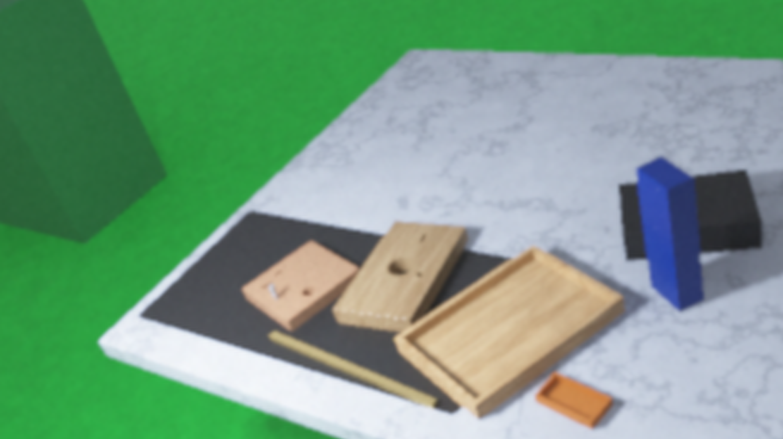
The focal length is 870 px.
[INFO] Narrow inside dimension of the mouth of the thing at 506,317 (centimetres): 14.0cm
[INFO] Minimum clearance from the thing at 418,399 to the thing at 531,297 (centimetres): 1.7cm
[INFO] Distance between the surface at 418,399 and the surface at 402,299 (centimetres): 15.5cm
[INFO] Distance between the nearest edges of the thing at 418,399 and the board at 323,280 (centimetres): 1.4cm
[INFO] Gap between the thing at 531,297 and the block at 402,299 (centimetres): 1.1cm
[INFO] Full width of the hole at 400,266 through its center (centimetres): 3.7cm
